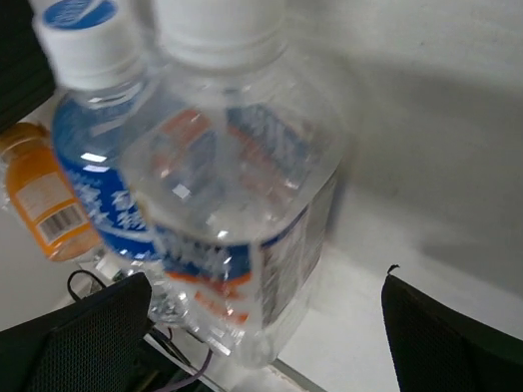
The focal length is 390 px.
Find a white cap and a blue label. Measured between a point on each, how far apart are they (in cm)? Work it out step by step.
White cap: pixel (89, 44), depth ≈ 13.0 cm
Blue label: pixel (80, 12), depth ≈ 13.2 cm
Offset in the image plane ≈ 1.3 cm
Depth offset = 13.2 − 13.0 = 0.2 cm
Straight-line distance = √(offset in the image plane² + depth offset²) = √(1.3² + 0.2²) = 1.3 cm
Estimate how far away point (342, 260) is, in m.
0.201
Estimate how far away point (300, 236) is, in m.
0.140
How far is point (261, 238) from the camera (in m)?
0.118
